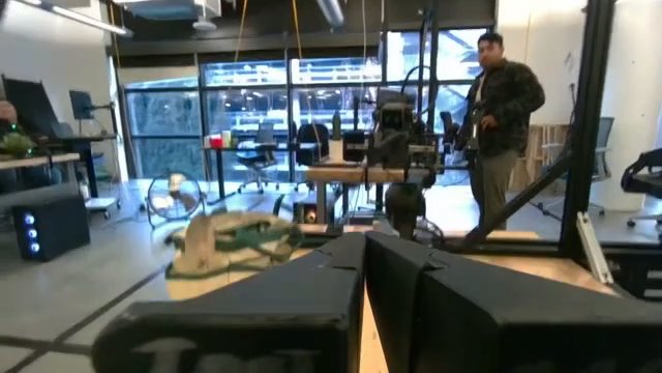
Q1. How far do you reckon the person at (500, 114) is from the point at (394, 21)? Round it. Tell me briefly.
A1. Just about 282cm.

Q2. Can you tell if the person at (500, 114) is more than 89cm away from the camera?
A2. Yes.

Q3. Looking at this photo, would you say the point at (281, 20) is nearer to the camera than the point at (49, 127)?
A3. No.

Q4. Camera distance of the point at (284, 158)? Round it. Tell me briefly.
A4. About 433cm from the camera.

